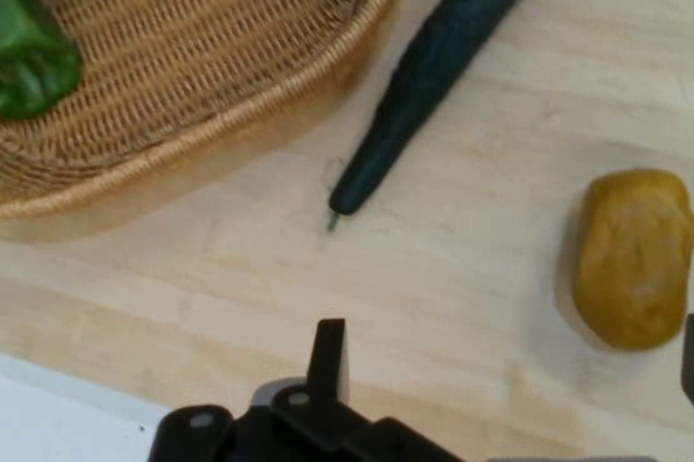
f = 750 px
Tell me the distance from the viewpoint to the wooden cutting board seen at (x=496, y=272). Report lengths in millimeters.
425 millimeters
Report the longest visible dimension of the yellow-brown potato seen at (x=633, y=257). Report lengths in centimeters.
9.1 centimeters
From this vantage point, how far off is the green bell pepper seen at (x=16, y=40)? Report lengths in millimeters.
428 millimeters
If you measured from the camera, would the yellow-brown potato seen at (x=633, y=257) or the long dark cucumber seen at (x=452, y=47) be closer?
the yellow-brown potato
